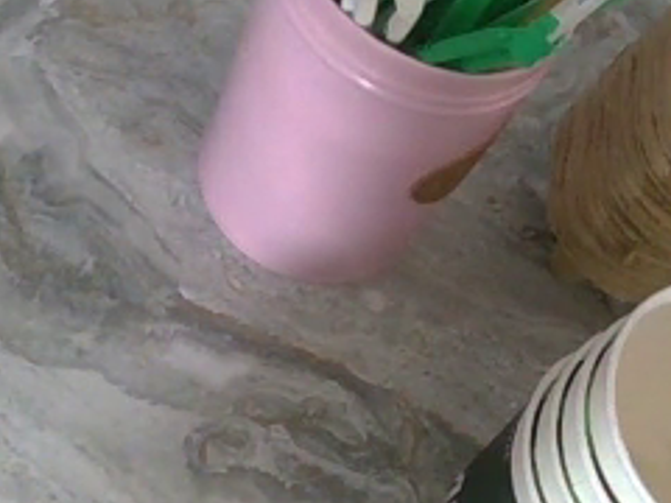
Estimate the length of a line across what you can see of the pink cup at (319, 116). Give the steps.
Actual size ≈ 9.5 cm
Edges: (233, 64), (446, 193)
Size in pixels = √((446 − 233)² + (193 − 64)²) = 249 px
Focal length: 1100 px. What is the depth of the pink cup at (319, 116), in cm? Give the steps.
Distance = focal length × actual size ÷ size in pixels = 1100 × 9.5 ÷ 249 = 42.0 cm
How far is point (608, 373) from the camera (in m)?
0.314
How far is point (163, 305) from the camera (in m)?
0.458
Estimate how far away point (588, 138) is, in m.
0.453
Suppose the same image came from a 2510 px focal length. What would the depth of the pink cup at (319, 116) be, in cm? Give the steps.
Distance = focal length × actual size ÷ size in pixels = 2510 × 9.5 ÷ 249 = 95.8 cm
